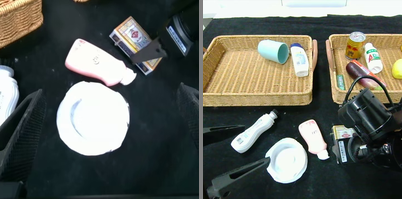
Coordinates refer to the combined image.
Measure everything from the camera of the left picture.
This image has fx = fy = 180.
The white lid at [93, 117] is roughly 98 mm across.
The white lid at [93, 117] has a depth from the camera of 243 mm.
